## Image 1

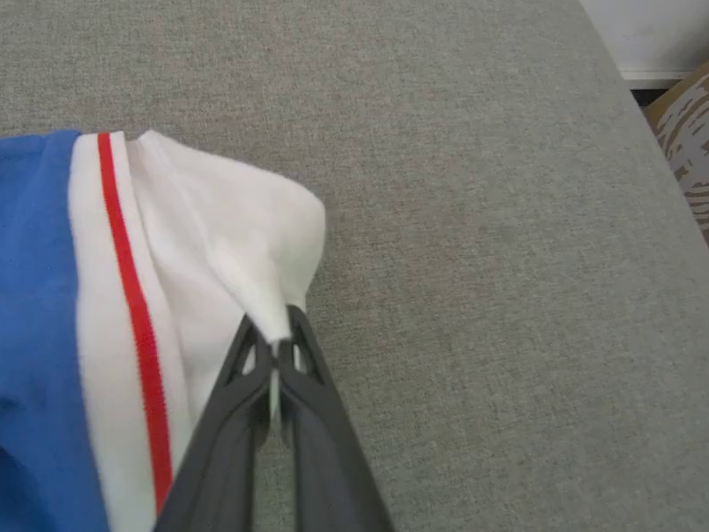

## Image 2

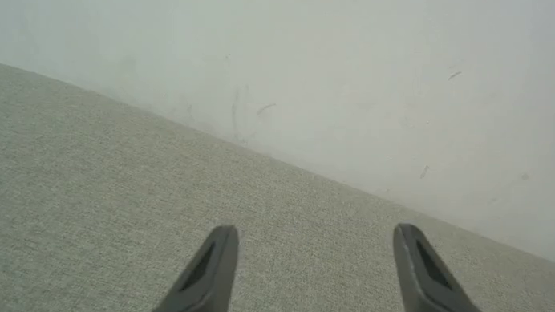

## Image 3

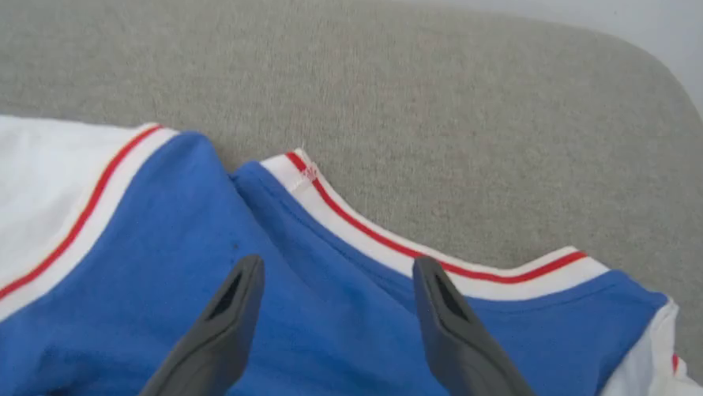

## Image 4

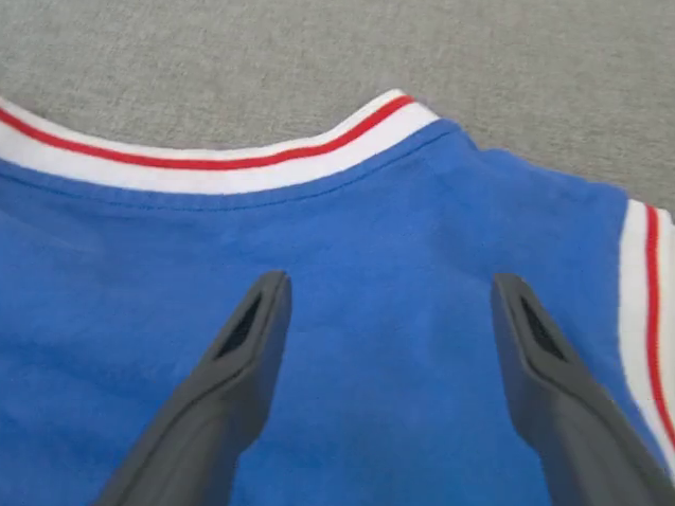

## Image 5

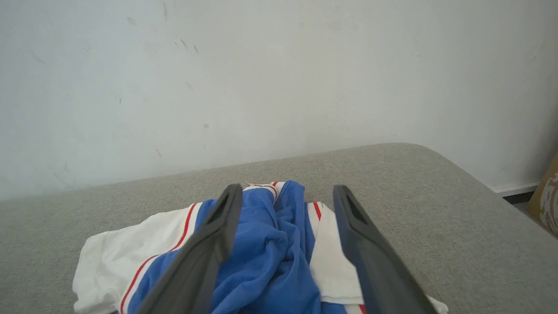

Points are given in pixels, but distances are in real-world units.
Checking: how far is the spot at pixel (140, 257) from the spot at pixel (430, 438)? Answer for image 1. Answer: 11.6 centimeters
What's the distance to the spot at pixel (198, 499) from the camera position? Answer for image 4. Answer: 7.0 centimeters
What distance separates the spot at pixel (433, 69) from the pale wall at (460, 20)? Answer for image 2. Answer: 5.9 centimeters
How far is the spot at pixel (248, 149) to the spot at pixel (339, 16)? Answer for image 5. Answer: 32.5 centimeters
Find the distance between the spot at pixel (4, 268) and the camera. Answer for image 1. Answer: 11.4 centimeters
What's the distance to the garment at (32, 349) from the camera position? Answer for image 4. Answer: 13.8 centimeters
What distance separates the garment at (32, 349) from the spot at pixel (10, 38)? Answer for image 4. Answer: 14.3 centimeters
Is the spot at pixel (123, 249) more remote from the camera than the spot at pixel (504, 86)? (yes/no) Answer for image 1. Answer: No
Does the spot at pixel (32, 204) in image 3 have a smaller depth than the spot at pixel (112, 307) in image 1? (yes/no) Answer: No
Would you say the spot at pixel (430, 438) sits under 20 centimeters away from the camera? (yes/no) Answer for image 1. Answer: Yes
